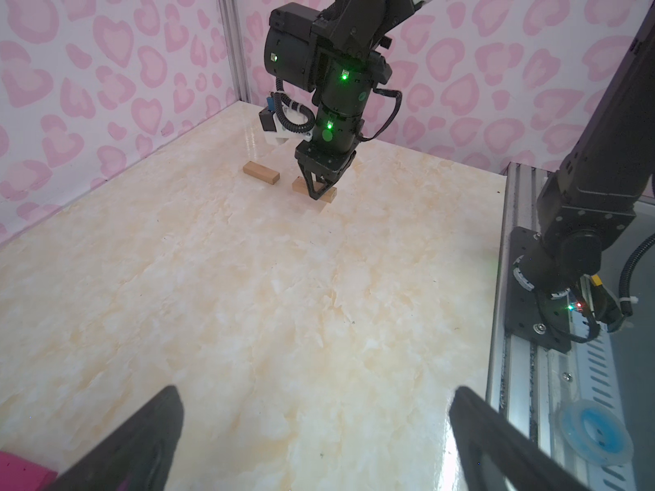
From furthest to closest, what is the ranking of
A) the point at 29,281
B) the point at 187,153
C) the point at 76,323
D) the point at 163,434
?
the point at 187,153 → the point at 29,281 → the point at 76,323 → the point at 163,434

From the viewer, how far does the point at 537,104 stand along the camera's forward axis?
1.812 feet

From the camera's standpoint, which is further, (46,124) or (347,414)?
(46,124)

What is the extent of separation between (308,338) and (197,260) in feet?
0.680

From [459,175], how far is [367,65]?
379 mm

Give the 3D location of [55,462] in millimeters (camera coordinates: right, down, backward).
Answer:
(-265, 198, -257)

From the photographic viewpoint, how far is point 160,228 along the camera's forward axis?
17.91 inches

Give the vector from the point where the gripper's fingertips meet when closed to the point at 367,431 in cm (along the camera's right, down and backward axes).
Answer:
(4.5, 13.2, -19.6)

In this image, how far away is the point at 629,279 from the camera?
1.292 feet

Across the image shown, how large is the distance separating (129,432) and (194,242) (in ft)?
1.332

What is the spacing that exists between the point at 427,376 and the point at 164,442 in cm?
31.2

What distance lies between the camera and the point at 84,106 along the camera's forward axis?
483 millimetres

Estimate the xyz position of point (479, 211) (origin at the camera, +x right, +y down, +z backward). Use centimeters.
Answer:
(28.0, -5.8, -52.0)

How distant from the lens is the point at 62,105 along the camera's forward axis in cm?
45.4

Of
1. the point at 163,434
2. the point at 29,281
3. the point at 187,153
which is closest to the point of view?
the point at 163,434

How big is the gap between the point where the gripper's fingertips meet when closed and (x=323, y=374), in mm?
247

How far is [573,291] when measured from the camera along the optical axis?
1.249ft

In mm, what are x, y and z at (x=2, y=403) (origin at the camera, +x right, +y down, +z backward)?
(-354, 161, -283)

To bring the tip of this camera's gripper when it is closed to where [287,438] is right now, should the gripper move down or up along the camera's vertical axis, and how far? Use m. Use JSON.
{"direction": "down", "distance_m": 0.136}

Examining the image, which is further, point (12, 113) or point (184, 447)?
point (12, 113)

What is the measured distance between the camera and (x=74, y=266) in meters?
0.397

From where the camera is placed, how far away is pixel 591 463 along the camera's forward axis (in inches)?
11.19

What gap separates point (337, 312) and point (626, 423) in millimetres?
329

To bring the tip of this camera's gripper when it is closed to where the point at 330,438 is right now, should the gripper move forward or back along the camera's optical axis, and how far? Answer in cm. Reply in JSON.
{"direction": "forward", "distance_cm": 19.0}

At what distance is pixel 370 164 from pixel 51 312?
1.906ft

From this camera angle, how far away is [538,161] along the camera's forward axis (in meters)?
0.610

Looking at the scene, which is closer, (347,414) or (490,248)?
(347,414)
